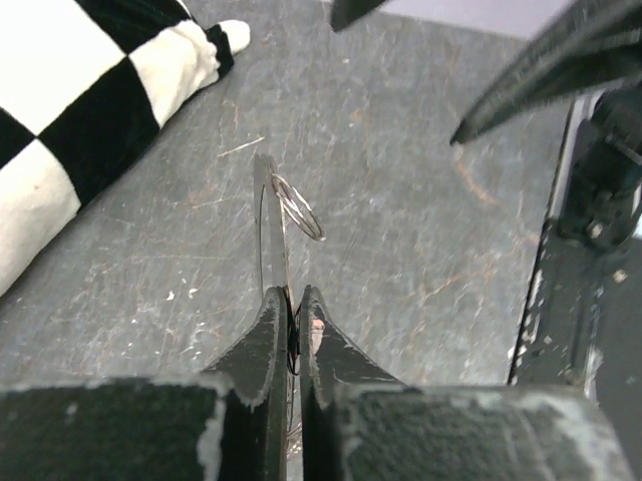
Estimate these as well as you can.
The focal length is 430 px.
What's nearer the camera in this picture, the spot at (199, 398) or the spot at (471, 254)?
spot at (199, 398)
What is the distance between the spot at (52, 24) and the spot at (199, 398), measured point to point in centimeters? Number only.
54.2
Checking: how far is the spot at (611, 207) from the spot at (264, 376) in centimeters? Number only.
54.3
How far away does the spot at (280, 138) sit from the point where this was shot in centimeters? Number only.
59.8
